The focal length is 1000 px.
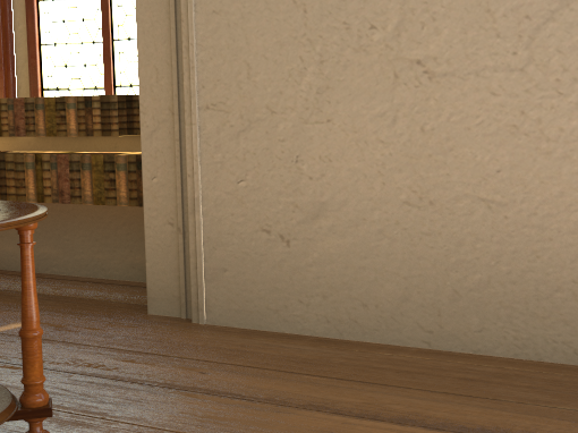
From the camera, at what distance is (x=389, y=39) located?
5.41m

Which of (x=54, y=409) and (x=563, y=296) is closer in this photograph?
(x=54, y=409)

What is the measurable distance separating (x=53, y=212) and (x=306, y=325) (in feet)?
10.2

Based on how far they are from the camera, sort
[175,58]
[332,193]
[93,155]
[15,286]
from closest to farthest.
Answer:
[332,193]
[175,58]
[93,155]
[15,286]

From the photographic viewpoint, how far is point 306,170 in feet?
18.9

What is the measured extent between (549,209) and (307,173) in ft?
4.62

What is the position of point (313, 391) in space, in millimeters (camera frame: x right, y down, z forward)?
(115, 827, 4767)

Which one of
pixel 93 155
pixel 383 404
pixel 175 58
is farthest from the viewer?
pixel 93 155

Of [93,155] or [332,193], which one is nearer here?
[332,193]

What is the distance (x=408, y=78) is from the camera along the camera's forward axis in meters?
5.38

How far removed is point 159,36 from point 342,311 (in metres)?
2.09

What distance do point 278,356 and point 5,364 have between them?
4.81 feet

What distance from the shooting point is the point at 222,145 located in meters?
6.05

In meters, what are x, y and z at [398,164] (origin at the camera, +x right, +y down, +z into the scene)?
(0.60, -0.28, 5.47)

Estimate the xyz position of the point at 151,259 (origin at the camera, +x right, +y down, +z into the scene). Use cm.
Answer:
(-89, 28, 654)

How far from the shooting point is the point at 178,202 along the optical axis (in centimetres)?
636

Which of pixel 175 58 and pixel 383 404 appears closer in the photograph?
pixel 383 404

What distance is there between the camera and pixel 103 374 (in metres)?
5.17

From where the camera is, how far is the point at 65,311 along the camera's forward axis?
6768 mm

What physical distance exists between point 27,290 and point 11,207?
329mm

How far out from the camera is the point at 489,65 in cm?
515

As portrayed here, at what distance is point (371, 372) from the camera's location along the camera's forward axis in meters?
5.07

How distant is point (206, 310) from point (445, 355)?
162 centimetres
